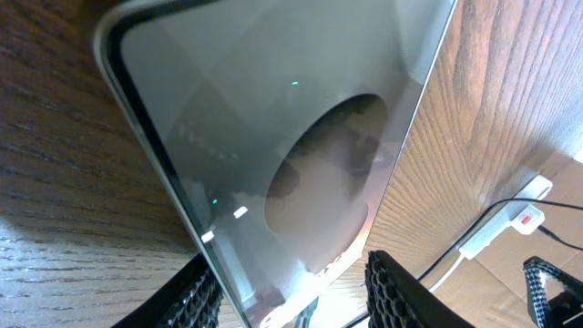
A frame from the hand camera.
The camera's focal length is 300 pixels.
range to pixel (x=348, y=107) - 0.075m
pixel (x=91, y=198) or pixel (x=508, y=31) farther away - pixel (x=508, y=31)
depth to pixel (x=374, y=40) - 0.064m
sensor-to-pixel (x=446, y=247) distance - 0.468m
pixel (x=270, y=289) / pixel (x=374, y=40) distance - 0.099m
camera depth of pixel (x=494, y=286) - 0.850m
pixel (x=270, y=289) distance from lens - 0.120m
